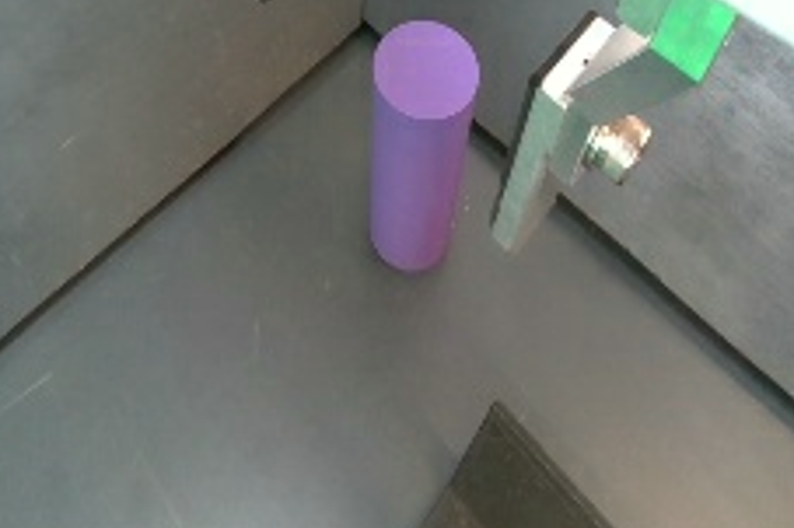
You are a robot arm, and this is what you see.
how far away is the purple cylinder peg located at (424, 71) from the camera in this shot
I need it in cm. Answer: roughly 25.9 centimeters
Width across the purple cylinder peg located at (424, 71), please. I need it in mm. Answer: roughly 44 millimeters
